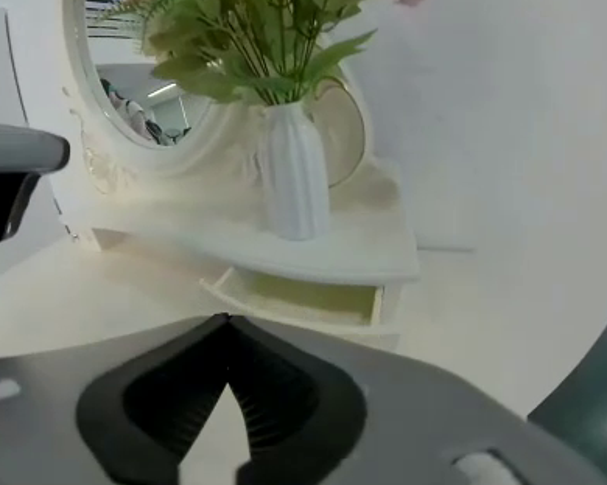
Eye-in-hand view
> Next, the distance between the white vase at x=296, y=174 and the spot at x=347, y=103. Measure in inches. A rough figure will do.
About 4 inches
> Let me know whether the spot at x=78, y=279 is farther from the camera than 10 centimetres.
Yes
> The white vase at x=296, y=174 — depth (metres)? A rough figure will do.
About 0.20 metres
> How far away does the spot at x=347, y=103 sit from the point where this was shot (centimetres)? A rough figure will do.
About 23 centimetres
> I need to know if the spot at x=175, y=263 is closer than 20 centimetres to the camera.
No
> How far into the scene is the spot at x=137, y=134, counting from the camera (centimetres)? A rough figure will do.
About 36 centimetres
